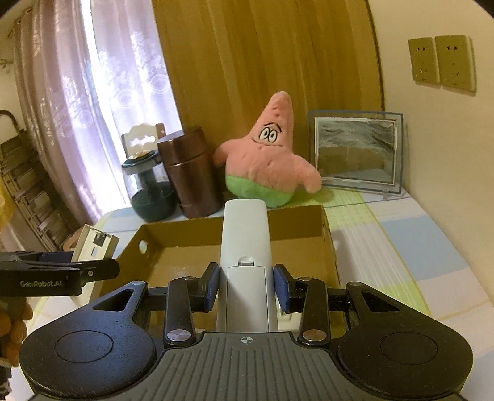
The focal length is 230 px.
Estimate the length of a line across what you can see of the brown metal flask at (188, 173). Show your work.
Physical span: about 10.2 cm
Edges: (170, 180), (213, 166)
Span in the image = sqrt((213 - 170)^2 + (180 - 166)^2) = 45 px
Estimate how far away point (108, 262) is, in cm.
18.5
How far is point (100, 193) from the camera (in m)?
1.581
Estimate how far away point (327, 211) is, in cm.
44.8
